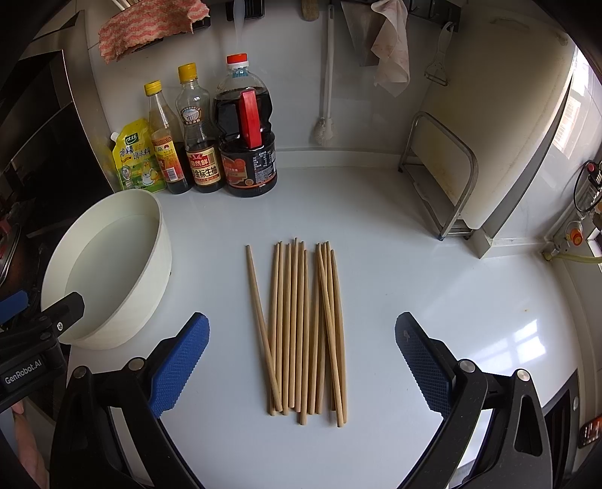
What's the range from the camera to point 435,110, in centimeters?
32.2 cm from the camera.
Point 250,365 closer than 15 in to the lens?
Yes.
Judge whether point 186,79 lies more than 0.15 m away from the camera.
Yes.
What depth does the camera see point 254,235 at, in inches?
The camera is 14.4 in from point 254,235.
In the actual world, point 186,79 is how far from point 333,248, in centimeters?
~36.9 cm
